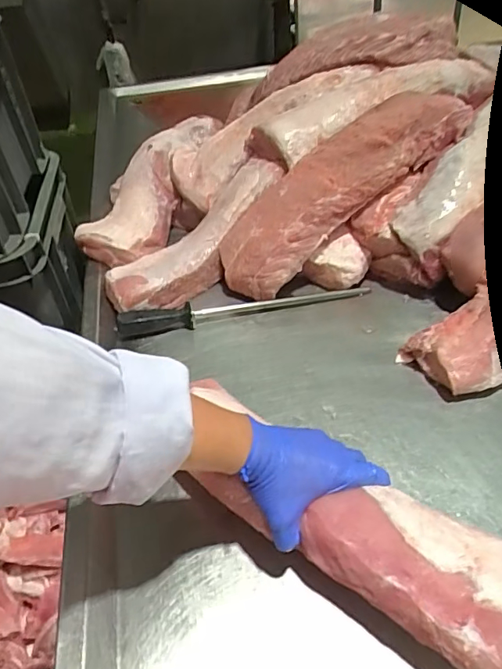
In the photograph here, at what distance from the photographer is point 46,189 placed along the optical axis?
86.0cm

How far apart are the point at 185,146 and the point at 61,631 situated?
868 mm

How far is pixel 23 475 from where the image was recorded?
313mm

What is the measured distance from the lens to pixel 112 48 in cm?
219.5

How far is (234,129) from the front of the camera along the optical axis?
3.235 feet

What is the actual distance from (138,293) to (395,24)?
31.19 inches

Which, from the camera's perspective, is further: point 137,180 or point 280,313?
point 137,180

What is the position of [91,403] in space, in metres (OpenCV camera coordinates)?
(-0.110, 0.048, 0.343)

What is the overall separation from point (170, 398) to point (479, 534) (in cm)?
31.5

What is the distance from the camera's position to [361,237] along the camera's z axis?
0.843m

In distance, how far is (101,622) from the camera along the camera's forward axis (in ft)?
1.543

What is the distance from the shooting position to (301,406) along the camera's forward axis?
0.671 meters

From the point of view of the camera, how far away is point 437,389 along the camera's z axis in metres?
0.688

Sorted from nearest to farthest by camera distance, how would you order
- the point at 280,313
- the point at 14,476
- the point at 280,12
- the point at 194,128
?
the point at 14,476 < the point at 280,313 < the point at 194,128 < the point at 280,12

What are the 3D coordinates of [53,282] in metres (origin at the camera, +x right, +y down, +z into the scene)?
(-0.294, -0.077, 0.742)

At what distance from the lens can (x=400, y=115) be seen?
814 mm

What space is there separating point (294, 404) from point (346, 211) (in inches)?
13.69

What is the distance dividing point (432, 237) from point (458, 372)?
233 mm

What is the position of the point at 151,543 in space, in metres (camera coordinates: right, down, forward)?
(-0.108, 0.227, 0.542)

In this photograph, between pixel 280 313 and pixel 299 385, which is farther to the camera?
pixel 280 313

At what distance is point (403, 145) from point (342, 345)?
0.350 metres

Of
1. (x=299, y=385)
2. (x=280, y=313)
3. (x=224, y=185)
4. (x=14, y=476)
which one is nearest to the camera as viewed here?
(x=14, y=476)

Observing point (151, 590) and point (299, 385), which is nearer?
point (151, 590)
